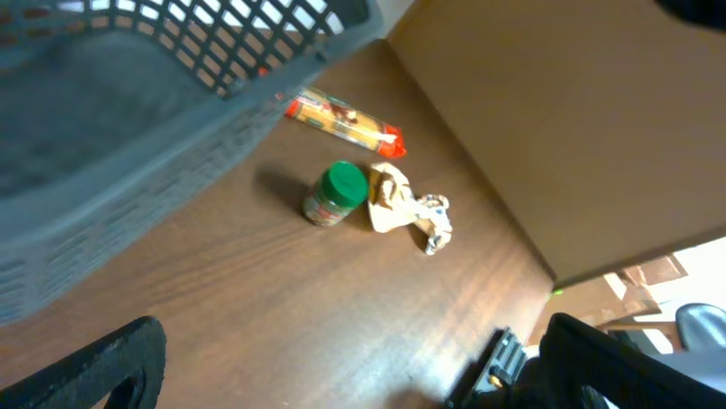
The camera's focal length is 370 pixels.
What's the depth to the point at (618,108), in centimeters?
76.5 cm
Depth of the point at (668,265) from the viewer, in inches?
49.9 in
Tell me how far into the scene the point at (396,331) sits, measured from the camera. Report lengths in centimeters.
54.4 cm
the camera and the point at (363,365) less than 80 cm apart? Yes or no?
yes
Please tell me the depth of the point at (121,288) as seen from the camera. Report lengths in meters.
0.365 m
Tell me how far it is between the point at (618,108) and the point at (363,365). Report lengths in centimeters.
73.2 cm
